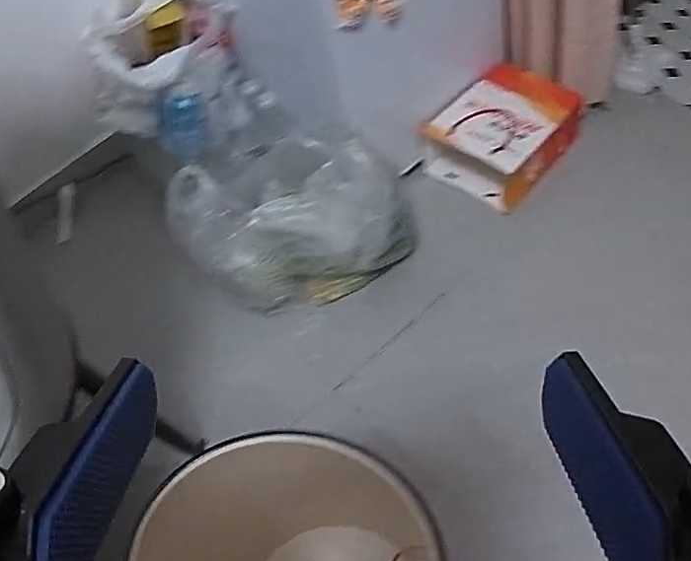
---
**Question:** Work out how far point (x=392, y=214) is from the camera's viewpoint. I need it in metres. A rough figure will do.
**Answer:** It's 0.90 meters away.

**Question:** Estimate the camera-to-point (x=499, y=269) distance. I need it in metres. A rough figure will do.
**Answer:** Roughly 1.01 meters from the viewpoint.

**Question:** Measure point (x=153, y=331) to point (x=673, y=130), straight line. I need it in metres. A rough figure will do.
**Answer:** Estimated: 1.12 meters.

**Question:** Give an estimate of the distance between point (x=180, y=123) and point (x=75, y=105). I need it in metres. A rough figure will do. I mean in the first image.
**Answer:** 0.44 meters

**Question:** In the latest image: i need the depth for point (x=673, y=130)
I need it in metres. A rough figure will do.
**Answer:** Maybe 1.12 meters.

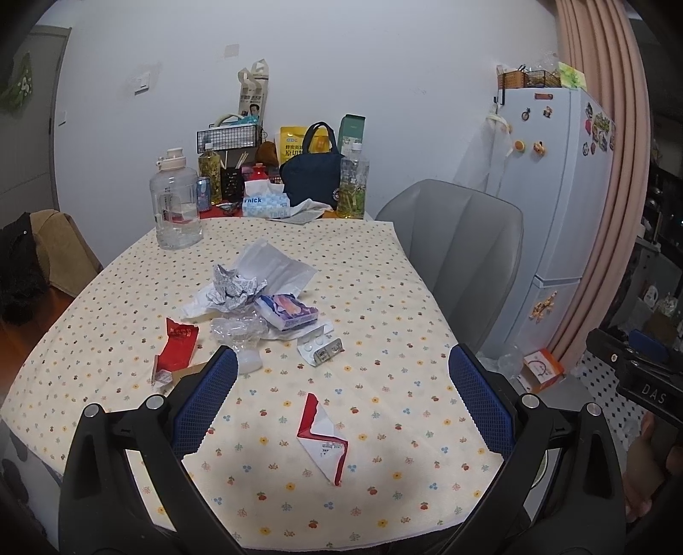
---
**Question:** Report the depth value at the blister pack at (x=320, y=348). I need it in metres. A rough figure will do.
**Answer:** The camera is 0.28 meters from the blister pack at (x=320, y=348).

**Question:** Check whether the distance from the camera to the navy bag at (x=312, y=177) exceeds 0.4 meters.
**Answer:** Yes.

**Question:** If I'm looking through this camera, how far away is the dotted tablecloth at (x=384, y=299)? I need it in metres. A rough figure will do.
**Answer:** Depth: 0.41 meters.

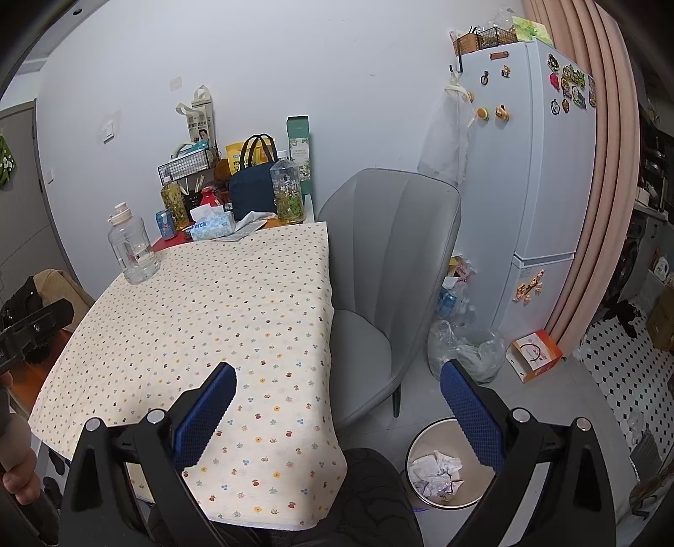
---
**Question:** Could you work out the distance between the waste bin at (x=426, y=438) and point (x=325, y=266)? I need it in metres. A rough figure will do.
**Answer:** Around 0.51 meters.

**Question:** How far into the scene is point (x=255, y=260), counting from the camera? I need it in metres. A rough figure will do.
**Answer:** 0.60 meters, roughly.

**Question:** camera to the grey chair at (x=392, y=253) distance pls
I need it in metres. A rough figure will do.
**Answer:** 0.69 meters.

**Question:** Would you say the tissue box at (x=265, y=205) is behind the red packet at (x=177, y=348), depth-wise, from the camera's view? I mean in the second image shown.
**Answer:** Yes.

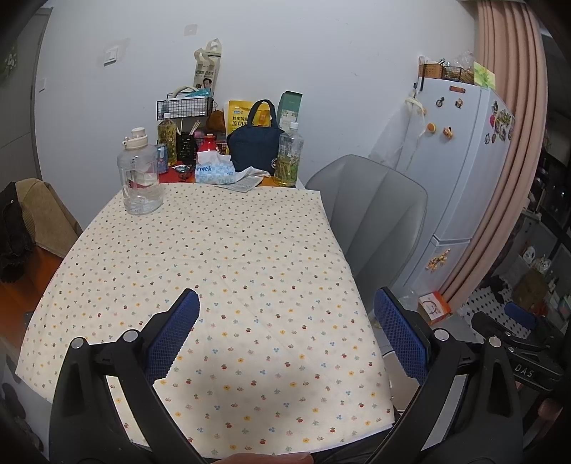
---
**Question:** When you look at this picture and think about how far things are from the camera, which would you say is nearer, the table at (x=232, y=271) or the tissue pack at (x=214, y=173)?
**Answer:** Going with the table.

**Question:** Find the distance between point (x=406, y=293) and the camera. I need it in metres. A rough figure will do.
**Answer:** That's 1.04 meters.

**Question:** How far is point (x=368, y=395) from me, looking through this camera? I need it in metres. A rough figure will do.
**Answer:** The depth is 0.23 meters.

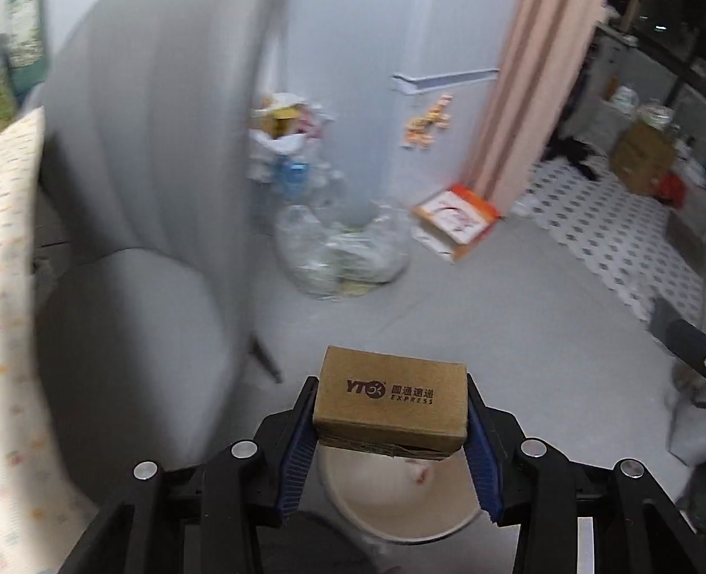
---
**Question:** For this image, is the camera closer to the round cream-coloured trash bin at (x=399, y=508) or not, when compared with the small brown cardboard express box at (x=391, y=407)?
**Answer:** No.

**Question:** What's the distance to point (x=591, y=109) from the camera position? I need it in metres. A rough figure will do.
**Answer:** The depth is 1.74 meters.

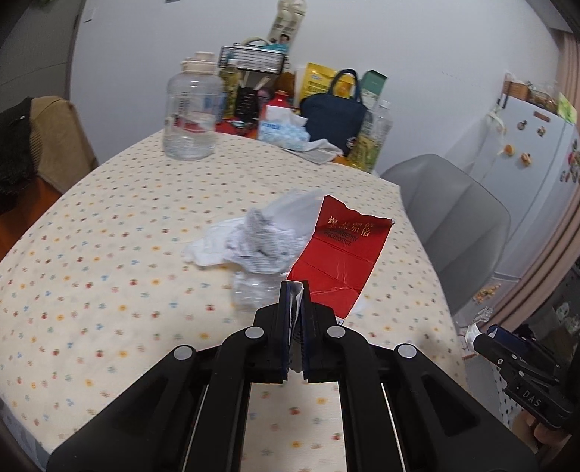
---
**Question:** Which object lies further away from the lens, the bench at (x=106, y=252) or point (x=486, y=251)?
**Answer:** Probably point (x=486, y=251).

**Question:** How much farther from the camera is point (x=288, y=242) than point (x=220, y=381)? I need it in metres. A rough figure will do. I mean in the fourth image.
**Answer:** 0.28 meters more distance.

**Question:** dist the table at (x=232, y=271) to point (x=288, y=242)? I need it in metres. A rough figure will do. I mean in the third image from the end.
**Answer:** They're about 0.16 meters apart.

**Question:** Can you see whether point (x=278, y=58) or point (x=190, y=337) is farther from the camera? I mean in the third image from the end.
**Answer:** Point (x=278, y=58).

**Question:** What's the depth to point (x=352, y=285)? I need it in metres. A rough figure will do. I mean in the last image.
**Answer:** Roughly 0.14 meters.

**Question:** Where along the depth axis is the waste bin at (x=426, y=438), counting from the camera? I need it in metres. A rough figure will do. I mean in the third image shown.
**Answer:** Close to 0.56 meters.

